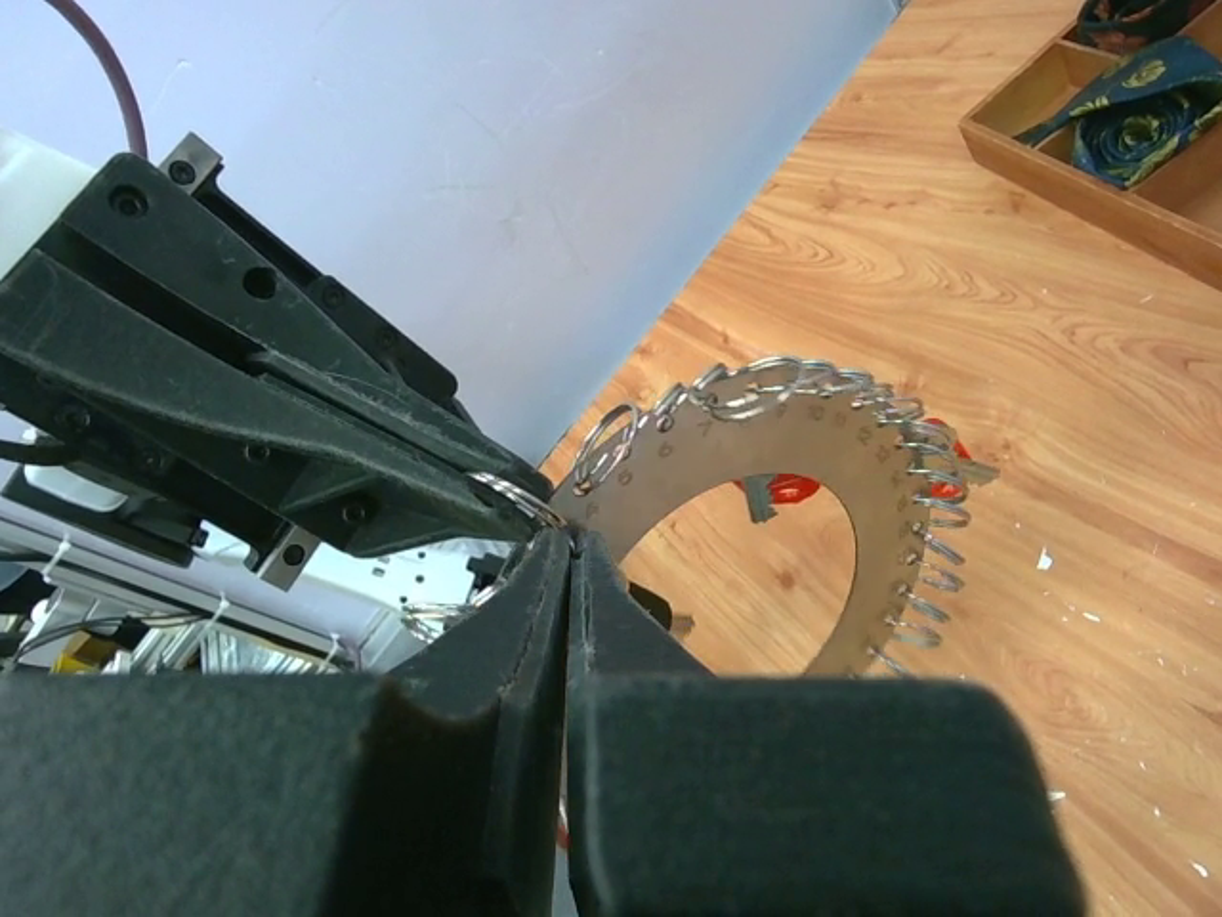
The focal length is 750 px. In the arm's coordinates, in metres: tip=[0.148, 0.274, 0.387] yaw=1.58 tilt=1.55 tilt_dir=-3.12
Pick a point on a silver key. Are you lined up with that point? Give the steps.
Silver key: pixel (757, 482)
Spot straight below the gripper: (1052, 855)
Error right in the image ≈ 0.022 m, ignoring height (the point only appears left of the landing spot because of the viewpoint)
Error up in the image ≈ 0.032 m
Image right, in the arm's axes = (cos(yaw), sin(yaw)) = (cos(1.58), sin(1.58)) = (-0.009, 1.000)
Image up, in the arm's axes = (-sin(yaw), cos(yaw)) = (-1.000, -0.009)
Move = error right · image right + error up · image up = 0.022 · (-0.009, 1.000) + 0.032 · (-1.000, -0.009) = (-0.032, 0.022) m
Goal = tip + move = (0.148, 0.274) + (-0.032, 0.022) = (0.116, 0.296) m
Distance to move = √((-0.032)² + 0.022²) = 0.039 m
Lined up (within 0.02 m)? 0.039 ≥ 0.02, so no
